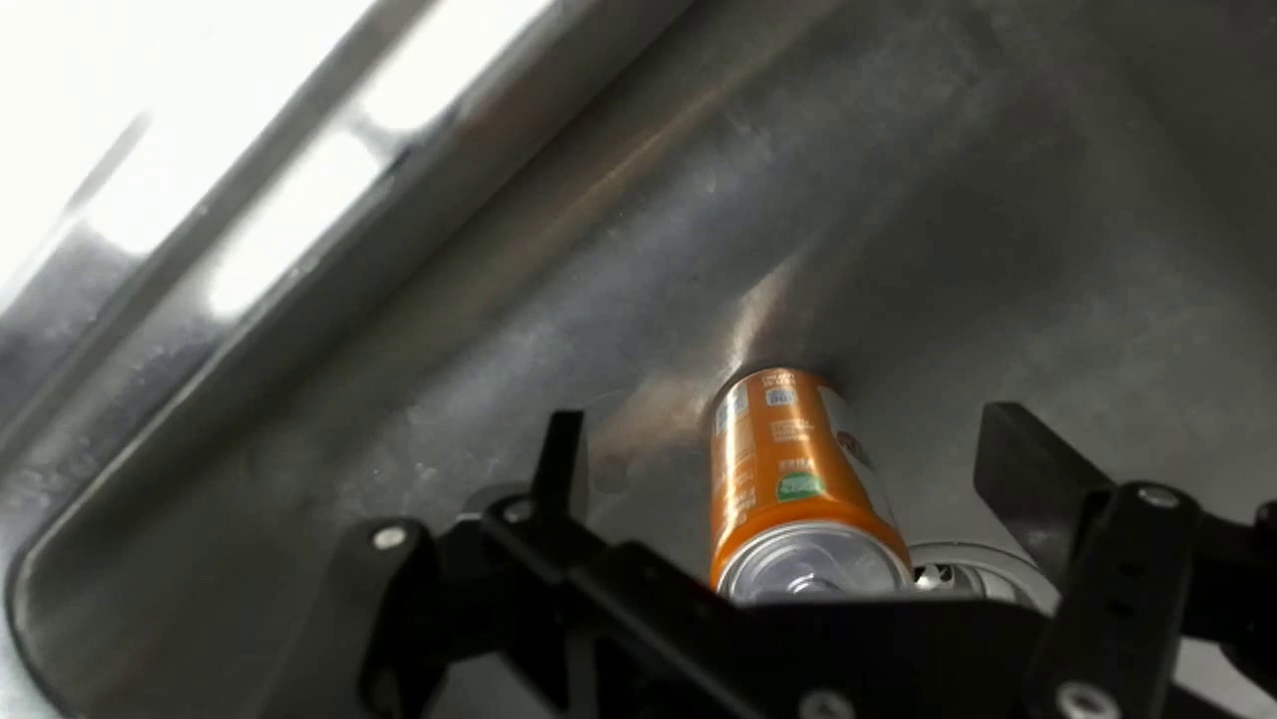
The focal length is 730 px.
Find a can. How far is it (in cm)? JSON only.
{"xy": [804, 535], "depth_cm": 19.2}
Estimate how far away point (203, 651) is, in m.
0.23
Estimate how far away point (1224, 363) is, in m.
0.27
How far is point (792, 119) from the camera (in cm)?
25.4
